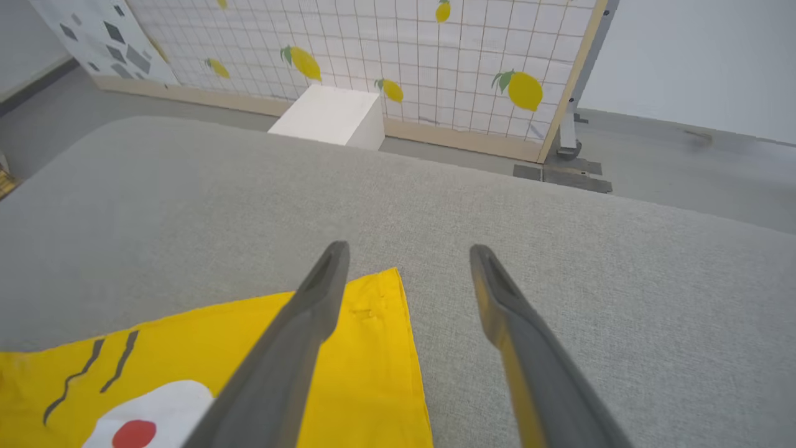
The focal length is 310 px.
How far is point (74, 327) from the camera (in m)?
0.253
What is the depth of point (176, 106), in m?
1.123
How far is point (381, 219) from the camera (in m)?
0.305
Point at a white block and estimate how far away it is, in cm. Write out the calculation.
Position in the image: (333, 116)
Edge pixels: (289, 107), (383, 123)
Size in pixels = √((383 − 289)² + (123 − 107)²) = 95 px
Physical size ≈ 25.7 cm
Depth = focal length × physical size ÷ size in pixels = 310 × 25.7 ÷ 95 = 83.9 cm
